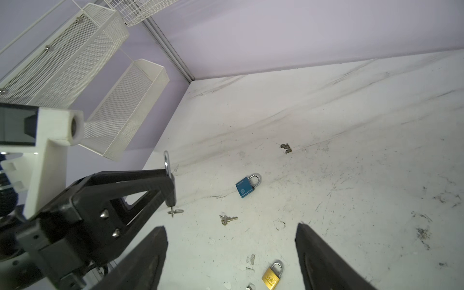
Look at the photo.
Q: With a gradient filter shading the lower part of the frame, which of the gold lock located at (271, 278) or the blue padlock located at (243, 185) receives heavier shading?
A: The gold lock
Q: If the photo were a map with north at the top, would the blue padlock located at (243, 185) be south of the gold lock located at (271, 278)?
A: No
